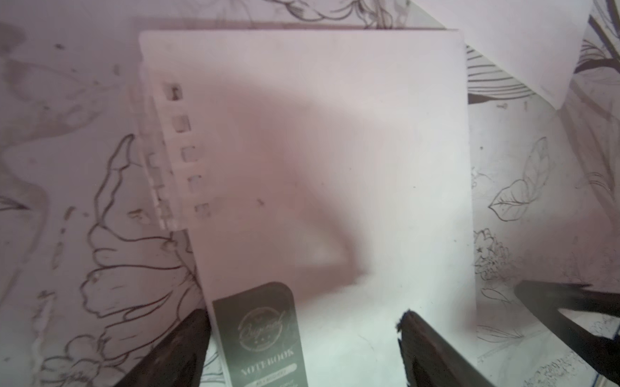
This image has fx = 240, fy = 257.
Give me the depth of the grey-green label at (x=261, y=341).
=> approximately 10.4 cm
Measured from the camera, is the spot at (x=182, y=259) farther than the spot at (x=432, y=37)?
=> no
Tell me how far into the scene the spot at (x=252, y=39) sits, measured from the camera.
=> approximately 8.8 cm
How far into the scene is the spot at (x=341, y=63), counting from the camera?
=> approximately 10.1 cm
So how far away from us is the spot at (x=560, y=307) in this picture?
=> approximately 15.8 cm
